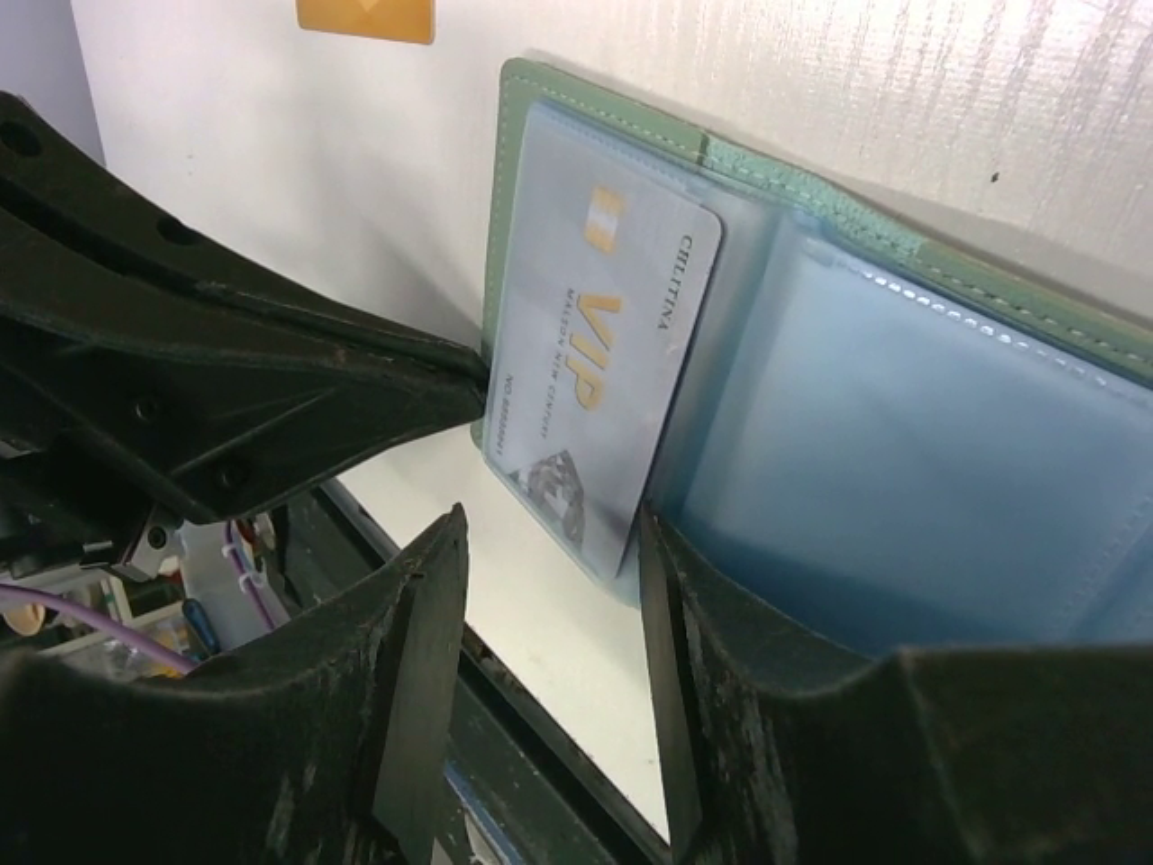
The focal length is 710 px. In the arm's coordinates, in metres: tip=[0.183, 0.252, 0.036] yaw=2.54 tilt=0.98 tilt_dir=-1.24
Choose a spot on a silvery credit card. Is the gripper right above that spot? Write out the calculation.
Silvery credit card: at (609, 244)
Where the gripper would land: (600, 511)
Error right in the picture ≈ 0.004 m
Error up in the picture ≈ 0.057 m
Picture right, in the arm's axes = (cos(yaw), sin(yaw)) = (cos(2.54), sin(2.54)) = (-0.824, 0.566)
Picture up, in the arm's axes = (-sin(yaw), cos(yaw)) = (-0.566, -0.824)
Move = error right × picture right + error up × picture up = 0.004 × (-0.824, 0.566) + 0.057 × (-0.566, -0.824) = (-0.036, -0.045) m
Goal = tip + move = (0.183, 0.252) + (-0.036, -0.045) = (0.147, 0.207) m
Distance to move = √((-0.036)² + (-0.045)²) = 0.058 m
Lined up (within 0.02 m)? 0.058 ≥ 0.02, so no
